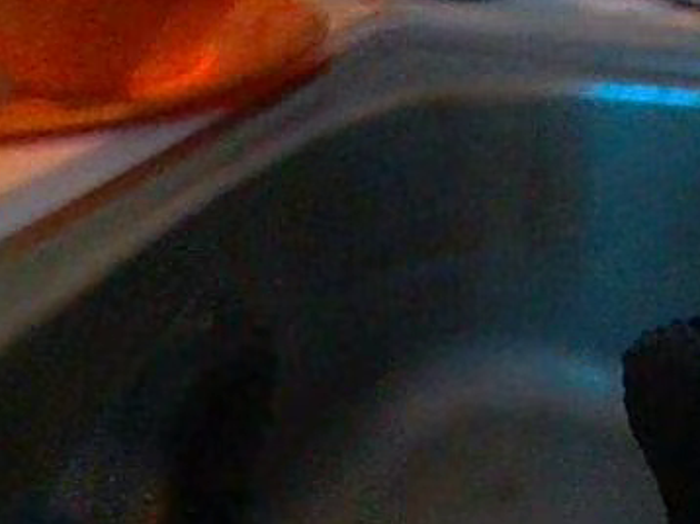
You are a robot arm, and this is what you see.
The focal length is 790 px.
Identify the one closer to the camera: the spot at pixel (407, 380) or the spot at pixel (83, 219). The spot at pixel (83, 219)
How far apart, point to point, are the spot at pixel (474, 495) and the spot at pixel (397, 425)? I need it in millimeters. Approx. 48 mm
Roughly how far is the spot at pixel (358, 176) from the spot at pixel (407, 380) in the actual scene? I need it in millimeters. Approx. 106 mm
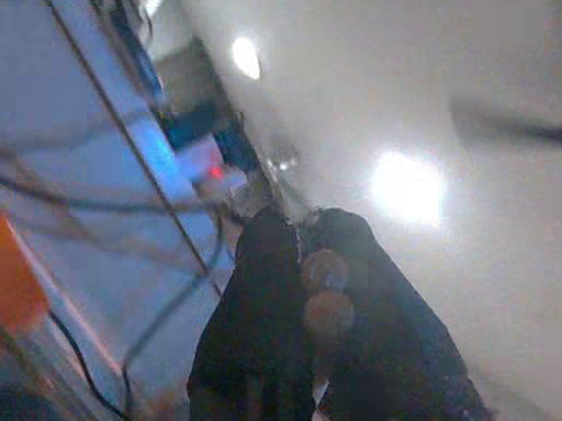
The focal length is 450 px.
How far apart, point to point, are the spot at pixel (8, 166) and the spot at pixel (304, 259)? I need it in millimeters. Approx. 461 mm
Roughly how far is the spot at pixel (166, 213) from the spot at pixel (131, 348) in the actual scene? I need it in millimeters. Approx. 178 mm
